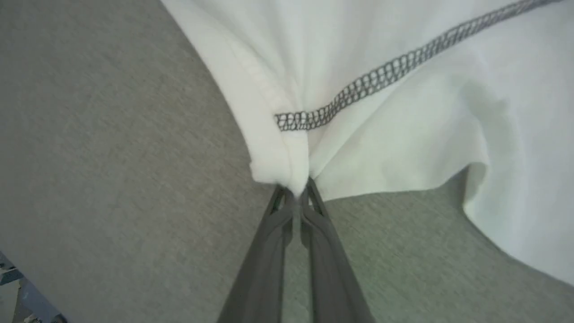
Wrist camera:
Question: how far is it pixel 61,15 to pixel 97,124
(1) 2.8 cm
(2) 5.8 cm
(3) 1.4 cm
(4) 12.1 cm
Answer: (2)

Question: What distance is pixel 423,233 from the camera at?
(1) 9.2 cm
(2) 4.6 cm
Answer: (1)

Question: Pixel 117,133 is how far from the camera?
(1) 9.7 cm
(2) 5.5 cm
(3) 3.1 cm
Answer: (1)

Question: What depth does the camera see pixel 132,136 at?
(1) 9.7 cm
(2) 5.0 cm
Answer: (1)

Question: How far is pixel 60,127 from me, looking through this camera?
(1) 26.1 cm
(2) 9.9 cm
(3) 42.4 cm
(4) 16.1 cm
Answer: (2)

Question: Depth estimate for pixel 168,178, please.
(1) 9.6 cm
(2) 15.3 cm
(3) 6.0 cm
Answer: (1)

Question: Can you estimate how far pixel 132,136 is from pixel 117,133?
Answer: 0.7 cm

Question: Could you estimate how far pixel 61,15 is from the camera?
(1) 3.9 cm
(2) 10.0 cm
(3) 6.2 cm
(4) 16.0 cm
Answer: (2)

